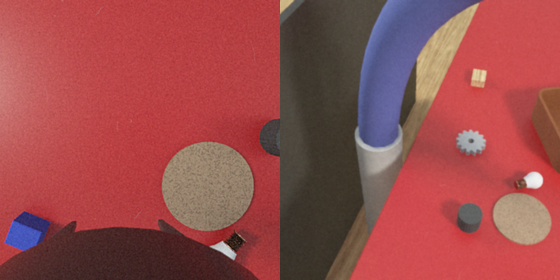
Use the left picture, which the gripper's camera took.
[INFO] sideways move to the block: left 0.09m
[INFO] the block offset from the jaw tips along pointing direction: 0.09m
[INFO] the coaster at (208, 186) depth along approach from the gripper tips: 0.11m
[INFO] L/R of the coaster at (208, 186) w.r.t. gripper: right
